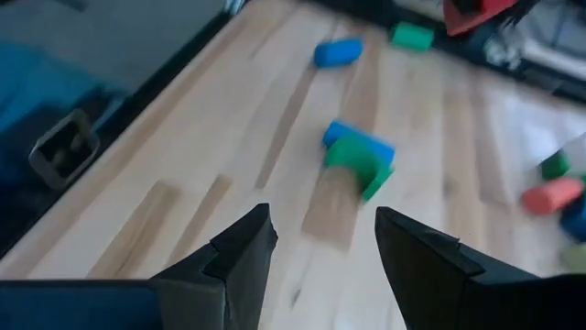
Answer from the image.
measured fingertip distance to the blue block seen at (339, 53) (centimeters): 33.2
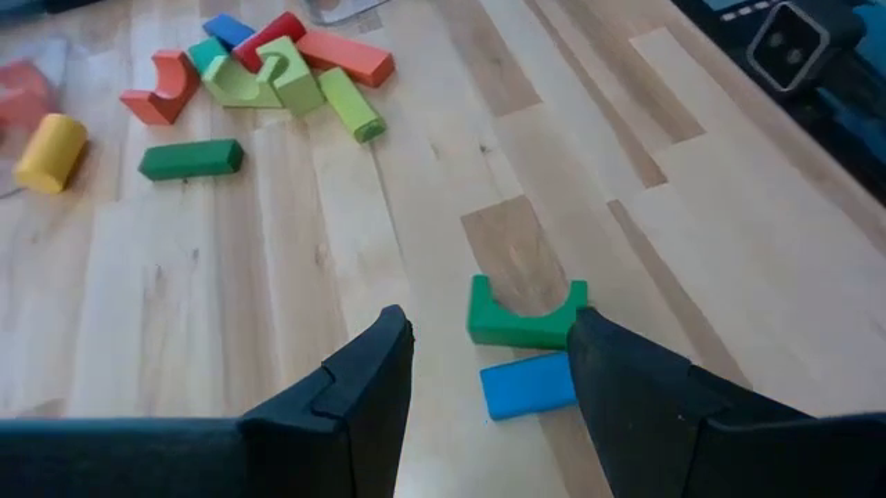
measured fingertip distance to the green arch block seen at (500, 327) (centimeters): 11.8
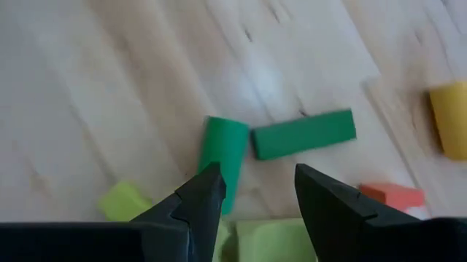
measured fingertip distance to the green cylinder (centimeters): 5.2
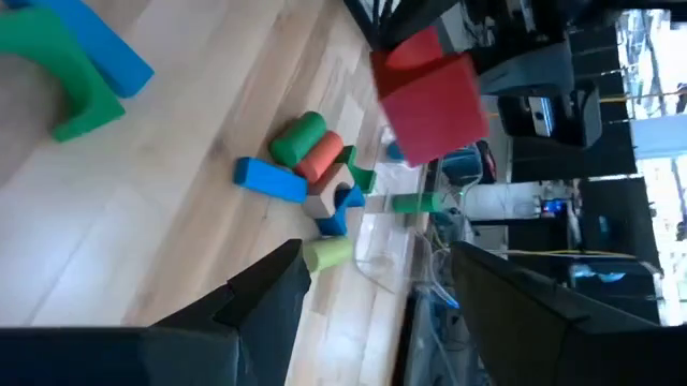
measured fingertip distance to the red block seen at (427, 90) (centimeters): 5.6
